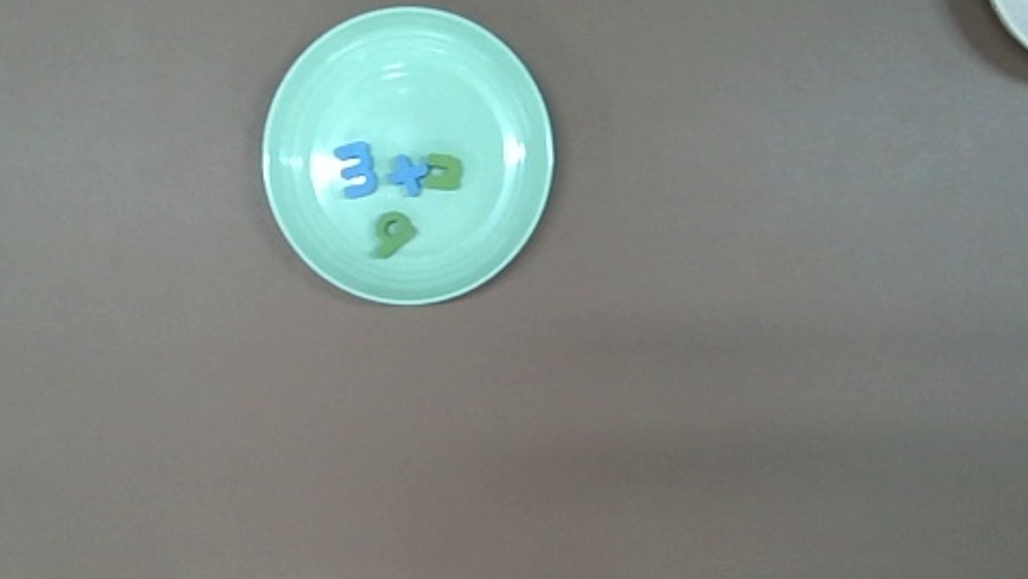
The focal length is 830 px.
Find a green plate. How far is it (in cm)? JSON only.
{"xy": [405, 149], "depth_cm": 59.2}
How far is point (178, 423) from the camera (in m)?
0.634
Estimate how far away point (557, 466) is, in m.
0.633
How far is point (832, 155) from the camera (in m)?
0.589
